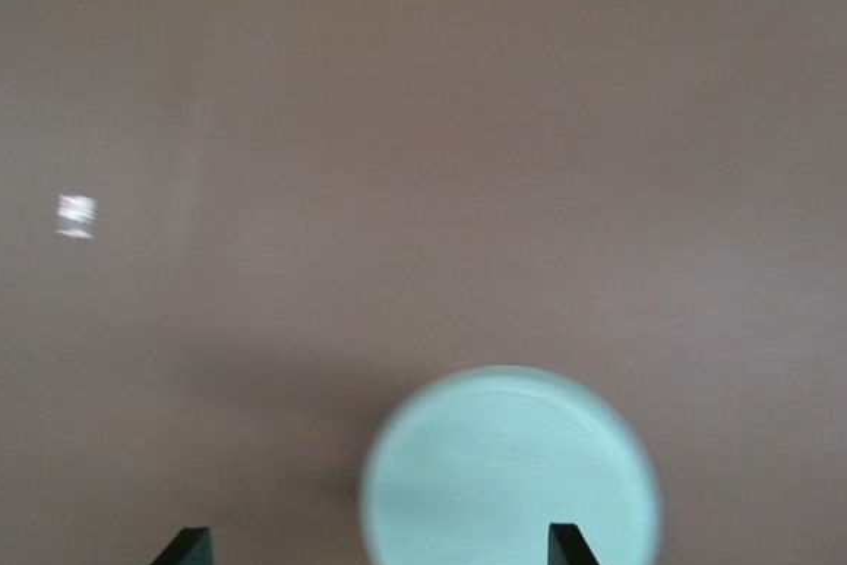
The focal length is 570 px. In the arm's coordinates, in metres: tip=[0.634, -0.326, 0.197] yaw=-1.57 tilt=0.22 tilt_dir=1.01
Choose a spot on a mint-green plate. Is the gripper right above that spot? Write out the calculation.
Mint-green plate: at (499, 453)
Where the gripper would land: (459, 432)
Gap right in the image: about 0.024 m
Gap up in the image: about -0.012 m
Image right, in the arm's axes = (cos(yaw), sin(yaw)) = (cos(-1.57), sin(-1.57)) = (0.001, -1.000)
Image up, in the arm's axes = (-sin(yaw), cos(yaw)) = (1.000, 0.001)
Move = gap right * image right + gap up * image up = 0.024 * (0.001, -1.000) + (-0.012) * (1.000, 0.001) = (-0.012, -0.024) m
Target = tip + move = (0.634, -0.326) + (-0.012, -0.024) = (0.622, -0.350) m
Length of the move = sqrt((-0.012)^2 + (-0.024)^2) = 0.027 m
Lined up (within 0.02 m)? 0.027 >= 0.02, so no
